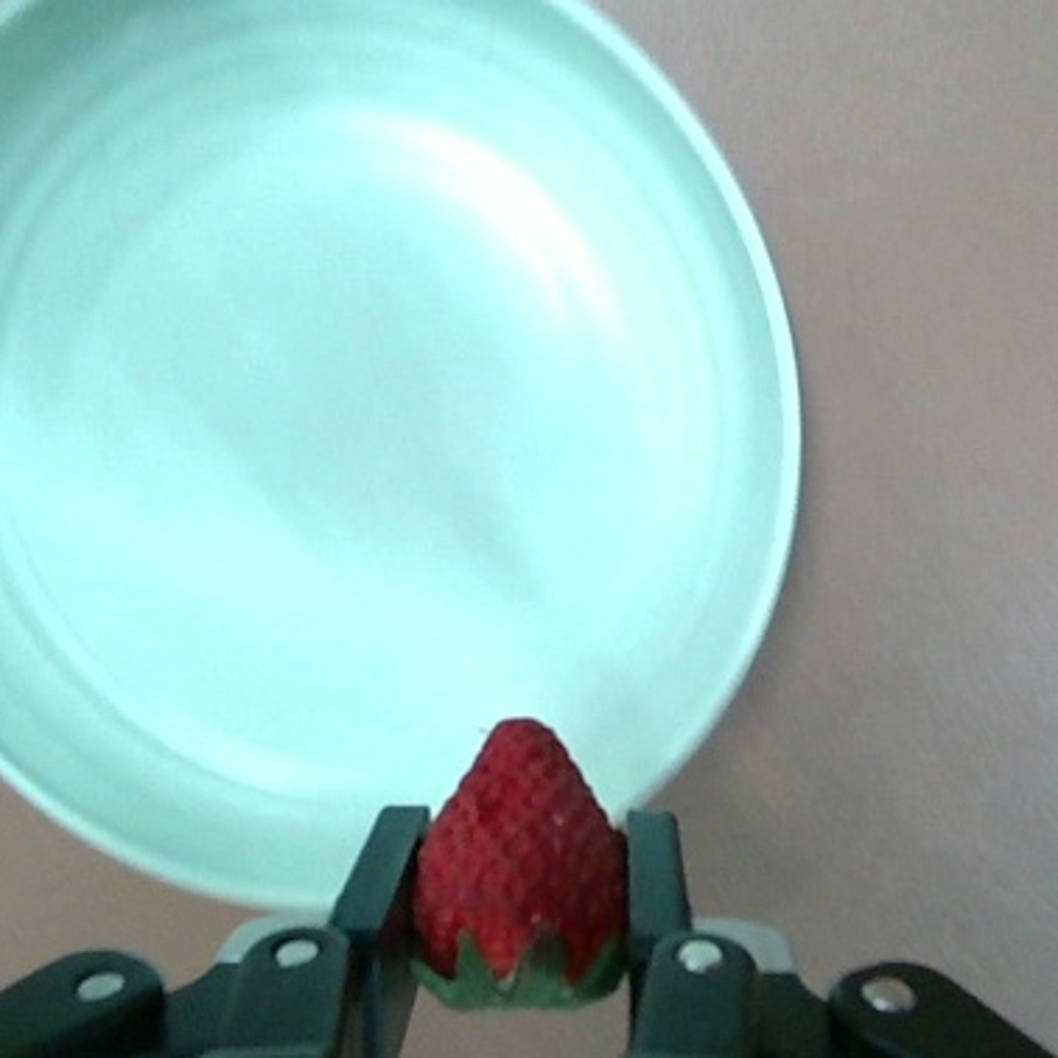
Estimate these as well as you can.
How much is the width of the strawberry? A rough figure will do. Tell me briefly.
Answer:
Roughly 3 centimetres.
